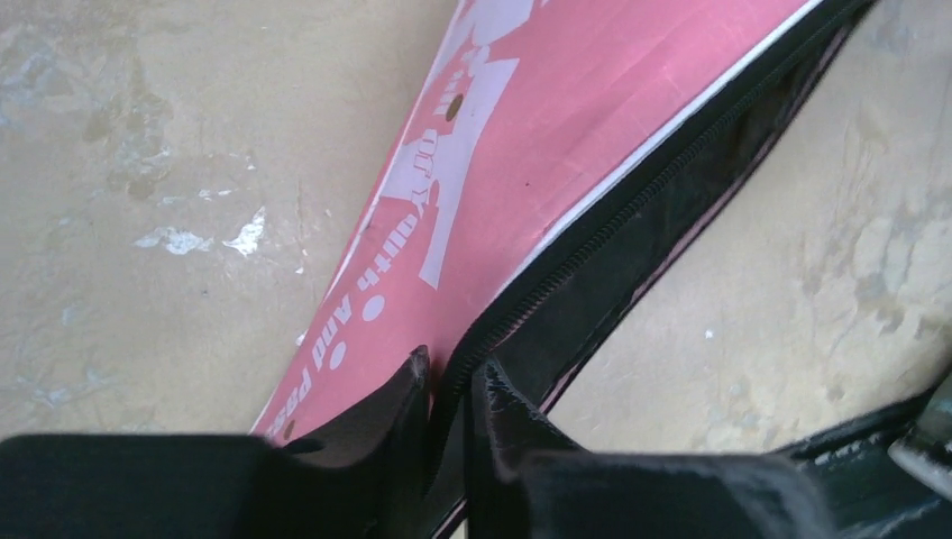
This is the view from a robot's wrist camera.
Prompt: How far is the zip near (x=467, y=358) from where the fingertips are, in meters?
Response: approx. 0.026 m

